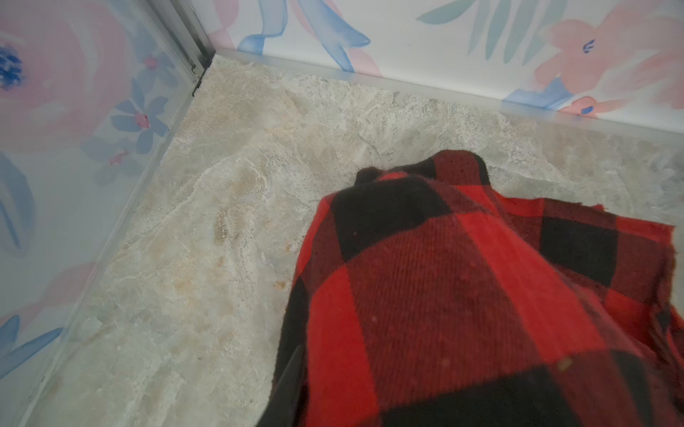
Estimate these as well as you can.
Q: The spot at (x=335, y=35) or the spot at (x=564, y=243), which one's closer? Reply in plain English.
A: The spot at (x=564, y=243) is closest.
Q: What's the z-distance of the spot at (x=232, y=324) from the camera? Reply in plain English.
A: Approximately 188 mm.
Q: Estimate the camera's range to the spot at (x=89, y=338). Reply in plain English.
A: 192 mm, roughly.
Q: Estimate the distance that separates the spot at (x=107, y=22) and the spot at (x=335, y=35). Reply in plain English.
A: Around 207 mm.
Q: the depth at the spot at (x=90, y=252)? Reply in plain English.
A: That's 243 mm.
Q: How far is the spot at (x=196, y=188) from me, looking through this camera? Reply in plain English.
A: Roughly 222 mm from the viewpoint.
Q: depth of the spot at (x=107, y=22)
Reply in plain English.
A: Close to 217 mm.
